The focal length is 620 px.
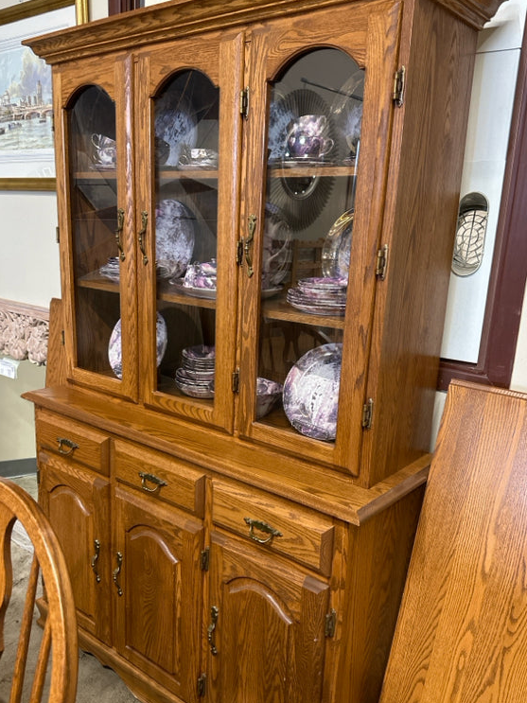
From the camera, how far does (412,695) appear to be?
1.41 meters

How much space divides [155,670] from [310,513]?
2.59 feet

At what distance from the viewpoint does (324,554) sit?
127 centimetres

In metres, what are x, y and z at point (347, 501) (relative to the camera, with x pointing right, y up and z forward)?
(0.17, -0.30, 1.23)

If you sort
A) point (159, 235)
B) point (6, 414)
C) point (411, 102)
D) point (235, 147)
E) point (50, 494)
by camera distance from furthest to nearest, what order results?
point (6, 414) → point (50, 494) → point (159, 235) → point (235, 147) → point (411, 102)

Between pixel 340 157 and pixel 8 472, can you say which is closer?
pixel 340 157

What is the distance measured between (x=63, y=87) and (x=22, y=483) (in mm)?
1728

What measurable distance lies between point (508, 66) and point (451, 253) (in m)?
0.40

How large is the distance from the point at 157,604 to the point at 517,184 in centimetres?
136

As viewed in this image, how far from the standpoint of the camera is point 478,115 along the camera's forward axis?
1.39m

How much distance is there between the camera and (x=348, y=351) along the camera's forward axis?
128 cm

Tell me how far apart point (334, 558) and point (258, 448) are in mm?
317

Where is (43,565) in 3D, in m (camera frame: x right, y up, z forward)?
(-0.29, -0.29, 0.81)

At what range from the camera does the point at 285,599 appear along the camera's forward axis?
136 cm

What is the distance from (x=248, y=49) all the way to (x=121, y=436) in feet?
3.25

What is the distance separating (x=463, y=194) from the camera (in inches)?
56.6

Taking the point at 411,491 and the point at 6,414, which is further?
the point at 6,414

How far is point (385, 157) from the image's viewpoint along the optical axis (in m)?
1.18

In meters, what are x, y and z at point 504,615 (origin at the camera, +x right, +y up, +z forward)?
(0.51, -0.56, 1.32)

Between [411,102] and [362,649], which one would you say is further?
[362,649]

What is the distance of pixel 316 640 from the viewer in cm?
131

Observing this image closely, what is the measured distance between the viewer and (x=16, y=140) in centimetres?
244

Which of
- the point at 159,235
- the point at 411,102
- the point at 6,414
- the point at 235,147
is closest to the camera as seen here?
the point at 411,102
